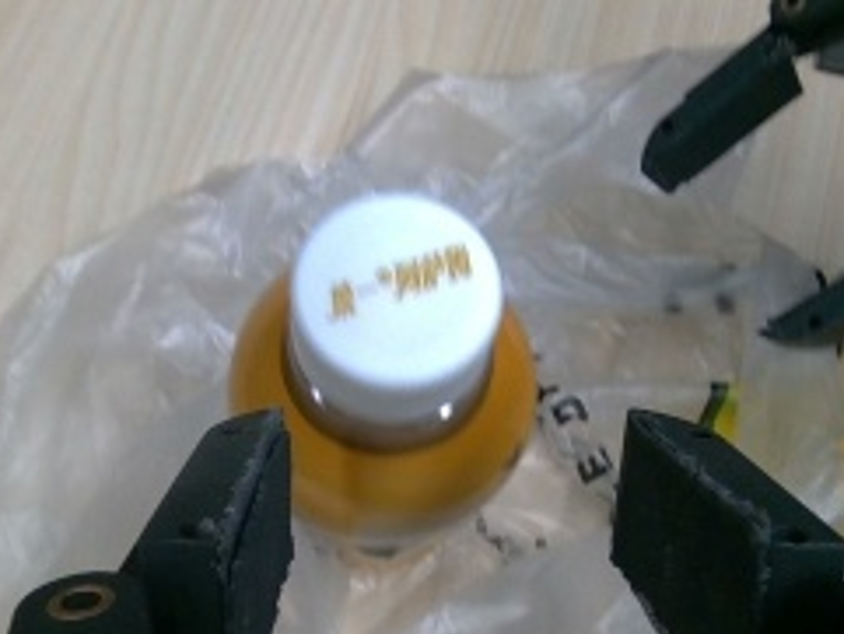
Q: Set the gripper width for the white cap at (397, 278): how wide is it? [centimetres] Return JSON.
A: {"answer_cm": 2.8}
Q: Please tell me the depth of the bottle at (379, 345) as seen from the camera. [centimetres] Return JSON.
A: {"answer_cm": 10.2}
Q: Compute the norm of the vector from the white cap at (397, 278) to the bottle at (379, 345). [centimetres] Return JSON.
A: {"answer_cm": 1.0}
